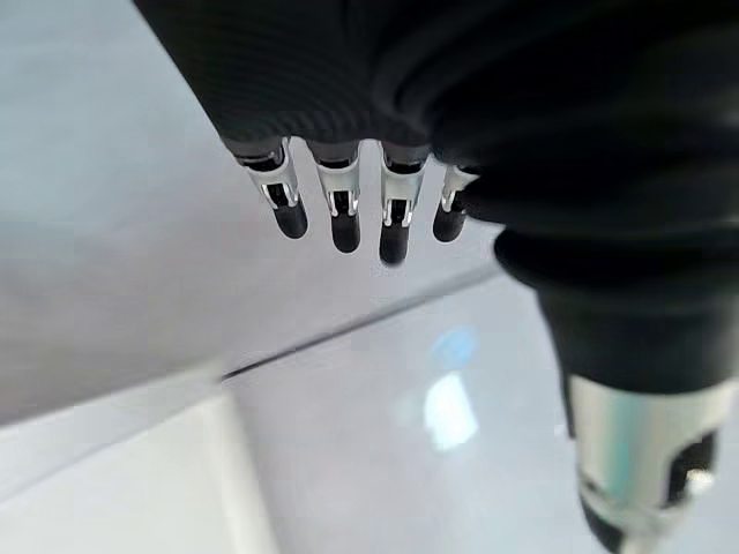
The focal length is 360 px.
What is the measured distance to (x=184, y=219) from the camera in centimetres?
44.4

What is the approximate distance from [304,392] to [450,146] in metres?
0.418

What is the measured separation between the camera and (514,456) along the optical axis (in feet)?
1.450

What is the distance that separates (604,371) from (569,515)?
489 mm

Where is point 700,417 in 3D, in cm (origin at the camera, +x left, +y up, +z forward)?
(-5.7, -2.1, 6.3)

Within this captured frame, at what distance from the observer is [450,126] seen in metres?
0.061

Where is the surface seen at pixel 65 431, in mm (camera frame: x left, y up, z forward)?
(211, -91, 243)

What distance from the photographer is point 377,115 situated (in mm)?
77

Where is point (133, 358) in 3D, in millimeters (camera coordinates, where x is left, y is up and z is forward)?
(299, -75, 443)

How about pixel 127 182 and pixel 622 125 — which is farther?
pixel 127 182

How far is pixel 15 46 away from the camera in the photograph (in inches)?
17.45

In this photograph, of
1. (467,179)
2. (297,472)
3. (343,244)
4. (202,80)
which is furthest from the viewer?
(297,472)

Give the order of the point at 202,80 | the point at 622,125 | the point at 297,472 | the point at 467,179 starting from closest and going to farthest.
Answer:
the point at 622,125 → the point at 202,80 → the point at 467,179 → the point at 297,472

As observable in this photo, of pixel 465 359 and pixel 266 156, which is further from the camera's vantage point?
pixel 465 359

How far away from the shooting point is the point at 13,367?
1.442ft

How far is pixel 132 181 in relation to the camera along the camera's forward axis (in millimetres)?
444

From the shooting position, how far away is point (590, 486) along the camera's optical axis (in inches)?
3.02

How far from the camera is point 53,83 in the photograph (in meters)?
0.444

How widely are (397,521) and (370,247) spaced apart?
33.7cm

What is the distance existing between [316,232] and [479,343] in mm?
242

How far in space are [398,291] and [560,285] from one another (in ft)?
1.235
